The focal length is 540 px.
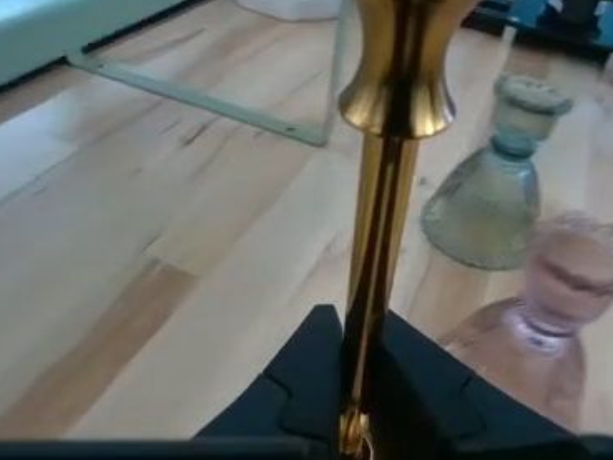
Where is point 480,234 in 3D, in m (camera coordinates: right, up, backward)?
(0.099, -0.003, -0.306)

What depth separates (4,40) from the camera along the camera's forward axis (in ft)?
0.391

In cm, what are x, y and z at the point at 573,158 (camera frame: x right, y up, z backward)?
(20.7, 5.5, -41.7)

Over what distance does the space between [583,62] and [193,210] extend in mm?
474

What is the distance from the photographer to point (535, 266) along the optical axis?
182 millimetres

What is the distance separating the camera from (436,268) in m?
0.305

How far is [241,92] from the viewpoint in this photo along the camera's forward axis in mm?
443

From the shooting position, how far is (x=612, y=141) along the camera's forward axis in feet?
1.460

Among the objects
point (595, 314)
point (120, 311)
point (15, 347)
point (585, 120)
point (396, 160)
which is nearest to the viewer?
point (396, 160)

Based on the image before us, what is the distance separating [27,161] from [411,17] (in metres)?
0.338

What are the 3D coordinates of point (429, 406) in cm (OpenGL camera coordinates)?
(1.5, -2.1, -6.5)

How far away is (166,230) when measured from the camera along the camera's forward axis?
12.01 inches

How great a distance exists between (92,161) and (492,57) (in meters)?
0.414

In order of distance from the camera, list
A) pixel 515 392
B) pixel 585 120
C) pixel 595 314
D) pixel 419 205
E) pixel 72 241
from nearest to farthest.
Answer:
1. pixel 595 314
2. pixel 515 392
3. pixel 72 241
4. pixel 419 205
5. pixel 585 120

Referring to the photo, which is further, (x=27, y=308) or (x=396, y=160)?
(x=27, y=308)

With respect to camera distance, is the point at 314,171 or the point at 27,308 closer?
the point at 27,308

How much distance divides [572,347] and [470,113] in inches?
11.54

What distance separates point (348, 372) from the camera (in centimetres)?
9.1

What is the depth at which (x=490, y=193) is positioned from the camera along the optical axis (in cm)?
30.1

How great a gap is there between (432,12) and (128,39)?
49.7 cm

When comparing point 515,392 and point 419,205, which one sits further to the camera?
point 419,205

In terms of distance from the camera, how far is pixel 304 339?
0.087 metres

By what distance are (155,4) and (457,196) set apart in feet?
0.678
